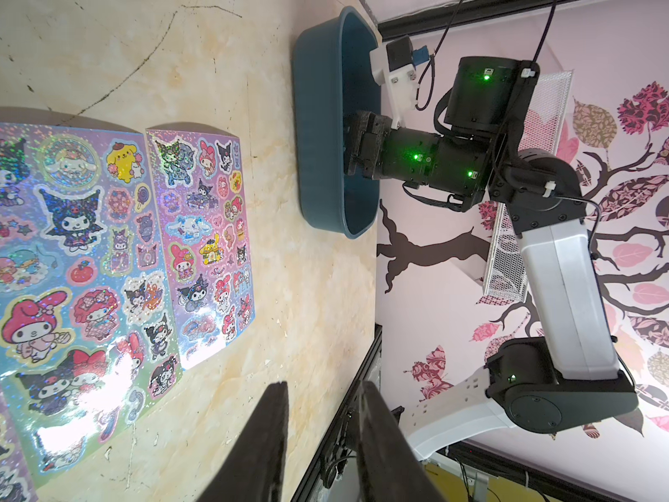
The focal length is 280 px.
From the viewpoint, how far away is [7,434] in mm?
124

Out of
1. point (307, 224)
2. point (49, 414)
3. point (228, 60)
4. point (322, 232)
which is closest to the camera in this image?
point (49, 414)

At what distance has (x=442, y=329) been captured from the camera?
2.635ft

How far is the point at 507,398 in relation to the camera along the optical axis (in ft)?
1.164

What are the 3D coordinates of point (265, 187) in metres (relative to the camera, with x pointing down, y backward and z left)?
(-0.062, -0.285, 0.072)

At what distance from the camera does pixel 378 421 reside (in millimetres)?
76

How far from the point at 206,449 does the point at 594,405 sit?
0.393 m

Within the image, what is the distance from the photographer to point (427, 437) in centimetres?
43.9

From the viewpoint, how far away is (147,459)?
19.4cm

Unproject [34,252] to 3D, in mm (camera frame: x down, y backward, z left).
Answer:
(0, -123, 142)

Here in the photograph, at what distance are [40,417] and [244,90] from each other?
25.0 centimetres

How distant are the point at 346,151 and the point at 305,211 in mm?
83

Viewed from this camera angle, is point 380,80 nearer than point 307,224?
Yes

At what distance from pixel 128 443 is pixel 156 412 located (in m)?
0.021

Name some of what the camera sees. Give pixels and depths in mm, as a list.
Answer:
- box (317, 131): 299 mm

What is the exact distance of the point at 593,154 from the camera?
59.6 cm

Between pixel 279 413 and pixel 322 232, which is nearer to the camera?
pixel 279 413

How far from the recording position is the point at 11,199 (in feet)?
0.373
